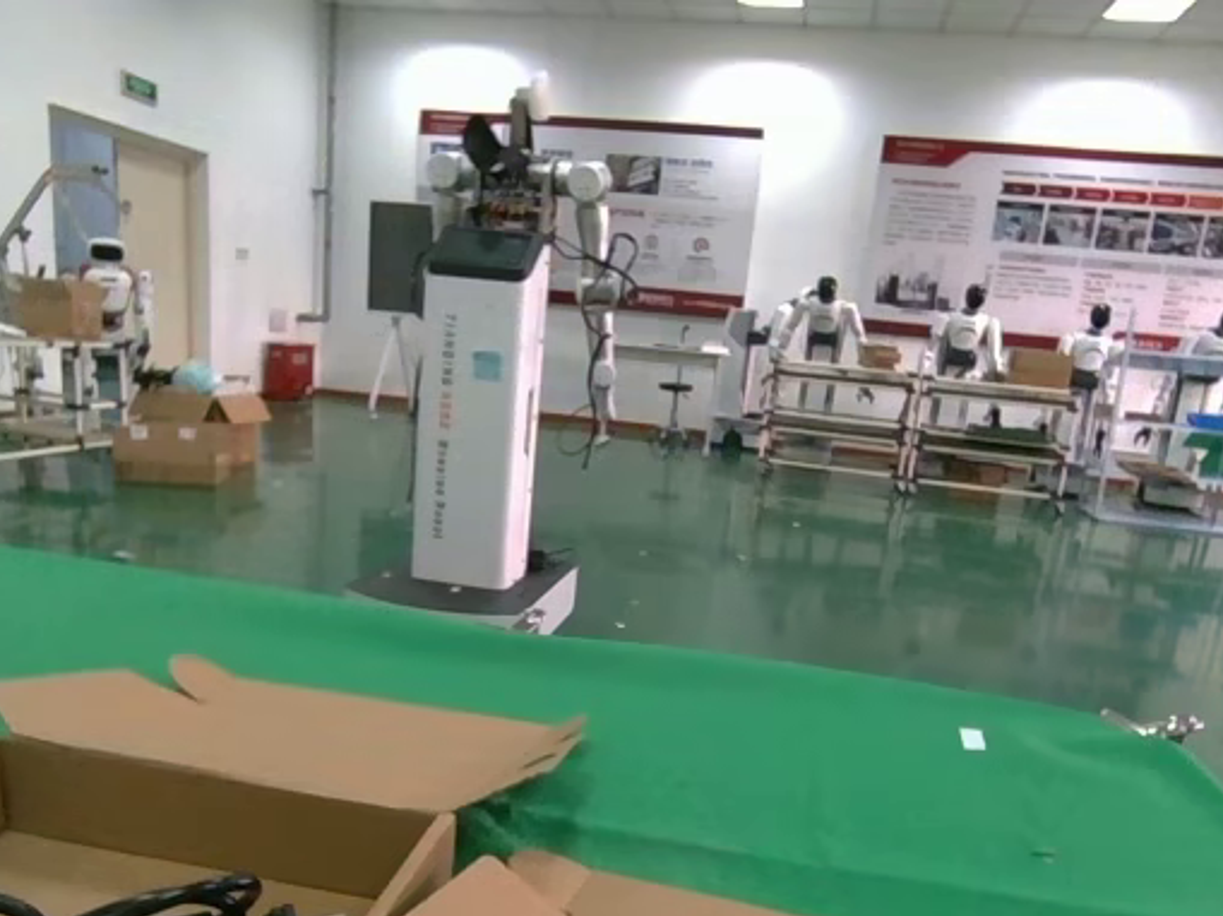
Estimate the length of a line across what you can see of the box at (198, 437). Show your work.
Physical size ≈ 69.3 cm
Edge pixels: (116, 433), (258, 441)
Size in the image = √((258 − 116)² + (441 − 433)²) = 142 px
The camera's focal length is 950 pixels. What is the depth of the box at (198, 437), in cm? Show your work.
Depth = focal length × physical size / size in the image = 950 × 69.3 / 142 = 463.6 cm
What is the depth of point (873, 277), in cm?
641.1
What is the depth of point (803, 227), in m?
6.410
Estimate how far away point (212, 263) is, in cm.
625.7
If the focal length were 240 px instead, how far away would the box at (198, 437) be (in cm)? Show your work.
Depth = focal length × physical size / size in the image = 240 × 69.3 / 142 = 117.1 cm
